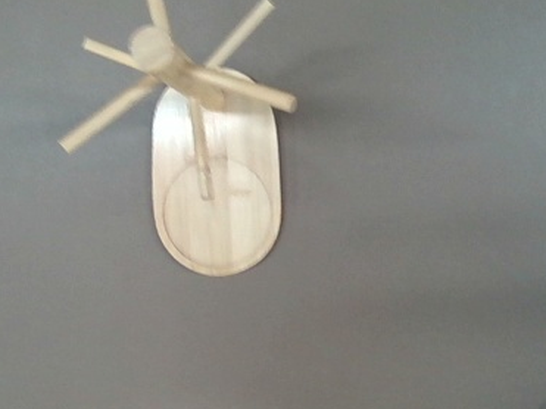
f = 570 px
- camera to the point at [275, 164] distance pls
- Its depth is about 0.608 metres.
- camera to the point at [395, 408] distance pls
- Its depth is about 0.638 metres.
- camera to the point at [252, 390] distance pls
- Its depth is about 0.639 metres.
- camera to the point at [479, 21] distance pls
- Its depth is about 0.605 metres.
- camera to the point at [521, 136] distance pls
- Its depth is about 0.613 metres.
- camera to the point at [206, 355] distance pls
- Its depth is about 0.636 metres.
